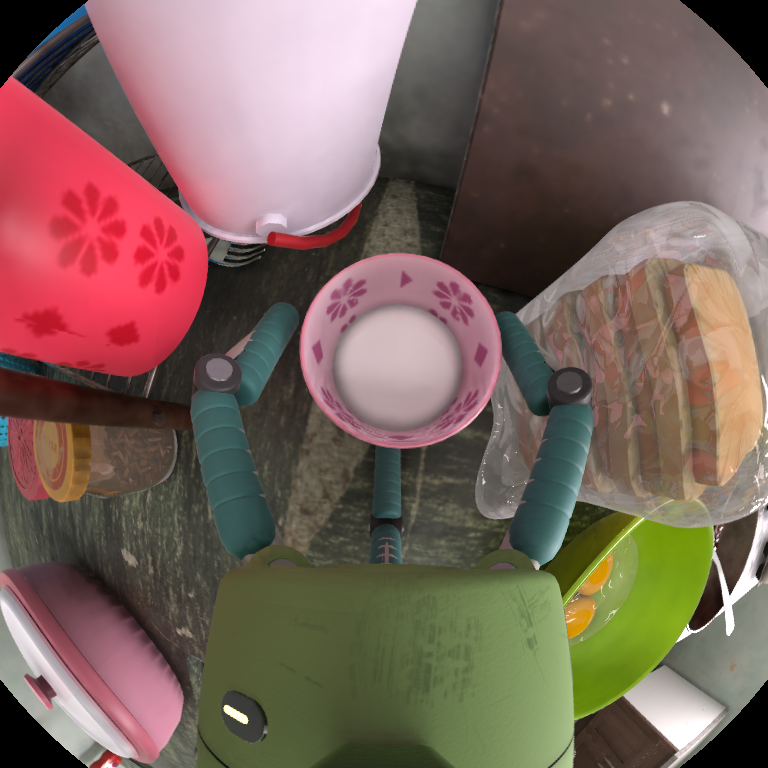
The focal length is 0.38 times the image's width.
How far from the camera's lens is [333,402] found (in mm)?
108

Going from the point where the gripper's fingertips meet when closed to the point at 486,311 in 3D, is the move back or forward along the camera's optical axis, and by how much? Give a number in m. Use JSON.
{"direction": "back", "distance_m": 0.033}

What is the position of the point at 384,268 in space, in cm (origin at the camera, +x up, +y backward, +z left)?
(4.4, -10.5, 0.0)

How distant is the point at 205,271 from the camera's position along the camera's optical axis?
3.04 inches

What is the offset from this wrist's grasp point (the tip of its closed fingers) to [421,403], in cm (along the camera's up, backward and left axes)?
(-1.3, 0.4, -1.2)

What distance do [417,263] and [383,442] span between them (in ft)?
0.214

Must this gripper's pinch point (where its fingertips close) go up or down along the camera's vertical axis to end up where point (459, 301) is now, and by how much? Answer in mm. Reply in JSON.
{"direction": "up", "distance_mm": 27}

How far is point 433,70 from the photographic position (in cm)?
10.1

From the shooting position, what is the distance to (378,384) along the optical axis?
127 mm

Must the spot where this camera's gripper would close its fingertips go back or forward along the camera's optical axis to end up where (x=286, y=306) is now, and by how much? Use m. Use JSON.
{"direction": "back", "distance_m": 0.022}

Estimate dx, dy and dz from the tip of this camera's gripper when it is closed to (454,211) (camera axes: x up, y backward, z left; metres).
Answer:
(0.093, -0.012, -0.036)

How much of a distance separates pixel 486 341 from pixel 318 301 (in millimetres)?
62

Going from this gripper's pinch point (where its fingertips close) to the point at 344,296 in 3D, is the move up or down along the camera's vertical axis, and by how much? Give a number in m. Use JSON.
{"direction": "up", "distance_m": 0.029}

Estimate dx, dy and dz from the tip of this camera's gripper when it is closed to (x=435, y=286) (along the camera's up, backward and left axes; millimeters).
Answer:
(34, 18, -17)

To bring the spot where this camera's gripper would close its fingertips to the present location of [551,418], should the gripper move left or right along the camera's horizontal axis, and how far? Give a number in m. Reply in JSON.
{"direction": "right", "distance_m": 0.042}

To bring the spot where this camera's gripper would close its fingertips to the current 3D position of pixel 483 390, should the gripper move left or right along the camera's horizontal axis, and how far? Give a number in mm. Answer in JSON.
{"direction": "right", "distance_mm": 30}

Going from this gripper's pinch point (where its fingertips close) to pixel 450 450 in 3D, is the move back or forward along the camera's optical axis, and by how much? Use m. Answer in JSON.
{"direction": "forward", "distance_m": 0.046}

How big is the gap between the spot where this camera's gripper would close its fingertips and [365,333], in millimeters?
22

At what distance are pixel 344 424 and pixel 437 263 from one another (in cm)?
6.5

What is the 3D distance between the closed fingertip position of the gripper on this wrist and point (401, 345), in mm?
13
